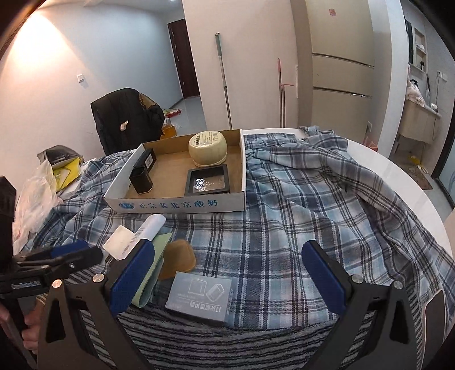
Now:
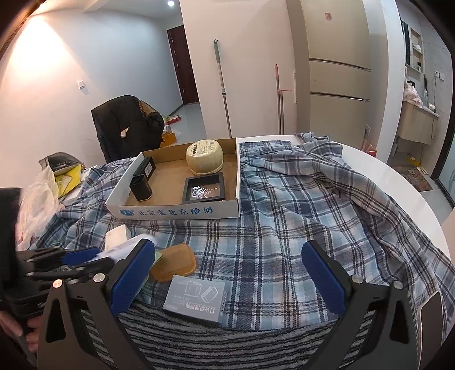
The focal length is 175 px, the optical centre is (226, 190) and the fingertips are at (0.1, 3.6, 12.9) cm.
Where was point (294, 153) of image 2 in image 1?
[300, 146]
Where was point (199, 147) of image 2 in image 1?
[202, 138]
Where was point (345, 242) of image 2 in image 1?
[353, 237]
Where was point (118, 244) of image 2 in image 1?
[117, 240]
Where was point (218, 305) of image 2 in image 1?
[224, 304]
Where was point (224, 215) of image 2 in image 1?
[229, 208]
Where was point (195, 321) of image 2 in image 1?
[200, 321]
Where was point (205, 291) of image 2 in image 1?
[210, 289]
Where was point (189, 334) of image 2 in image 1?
[193, 335]
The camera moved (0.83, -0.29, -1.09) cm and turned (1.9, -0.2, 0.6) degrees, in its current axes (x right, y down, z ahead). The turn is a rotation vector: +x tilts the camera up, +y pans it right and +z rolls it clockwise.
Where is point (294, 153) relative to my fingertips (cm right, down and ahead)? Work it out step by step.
Same point in image 1: (300, 146)
Lens distortion: small
With the camera's turn undone = (300, 146) rotated by (-1.9, 0.2, -0.6) degrees = (300, 151)
Parallax in x = 300 − 294 = 6 px, too small to triangulate
Depth by eye ≈ 32.7 cm
Right of the camera ≈ 13.5 cm
Down from the camera ≈ -7.3 cm
Offset = (right, down, depth) − fingertips = (13.5, -7.3, 32.7) − (0.1, 3.6, 12.9) = (13.4, -10.9, 19.8) cm
If I closed now, would that point be between the fingertips? no
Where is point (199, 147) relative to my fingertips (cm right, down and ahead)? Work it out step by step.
Same point in image 1: (202, 138)
Lens distortion: small
With the camera's turn undone = (202, 138) rotated by (-1.9, 0.2, -0.6) degrees = (202, 145)
Parallax in x = 202 − 199 = 3 px, too small to triangulate
Depth by eye ≈ 33.5 cm
Right of the camera ≈ -5.4 cm
Down from the camera ≈ -8.4 cm
Offset = (right, down, depth) − fingertips = (-5.4, -8.4, 33.5) − (0.1, 3.6, 12.9) = (-5.5, -12.0, 20.6) cm
If I closed now, would that point be between the fingertips? no
